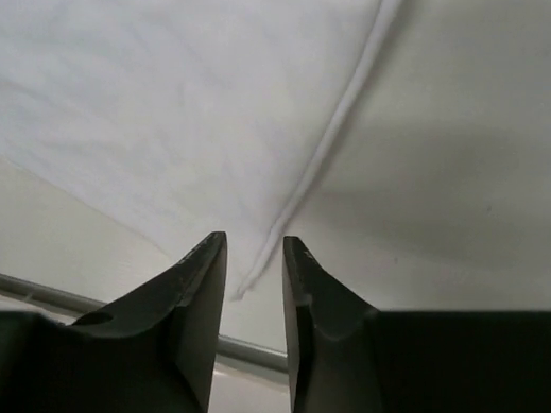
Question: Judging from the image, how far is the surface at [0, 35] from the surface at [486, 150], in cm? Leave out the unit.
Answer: 23.8

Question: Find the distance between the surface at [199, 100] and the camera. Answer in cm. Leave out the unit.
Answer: 18.7

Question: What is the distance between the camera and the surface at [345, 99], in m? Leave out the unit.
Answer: 0.161

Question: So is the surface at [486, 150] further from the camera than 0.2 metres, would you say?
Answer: No

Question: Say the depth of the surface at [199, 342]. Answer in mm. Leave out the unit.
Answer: 98

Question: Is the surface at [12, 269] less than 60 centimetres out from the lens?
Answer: Yes

